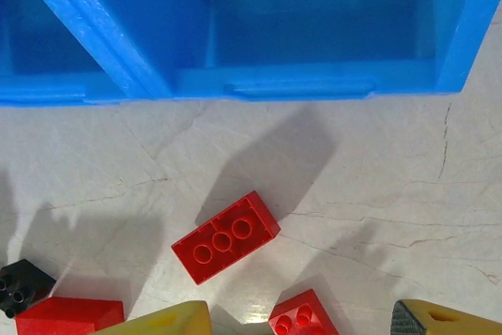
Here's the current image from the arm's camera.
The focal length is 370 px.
Moving the red lego at x=59, y=320 only sideways to close the gap with the red block at x=242, y=227, does it go left or right?
Answer: right
Turn the image a quarter turn counterclockwise. Which of the red lego at x=59, y=320 or the red block at x=242, y=227 would then be further right?
Answer: the red lego
If the red block at x=242, y=227 tows the red lego at x=59, y=320 behind it, which way is the pair heading in the image, right or left?
Answer: right
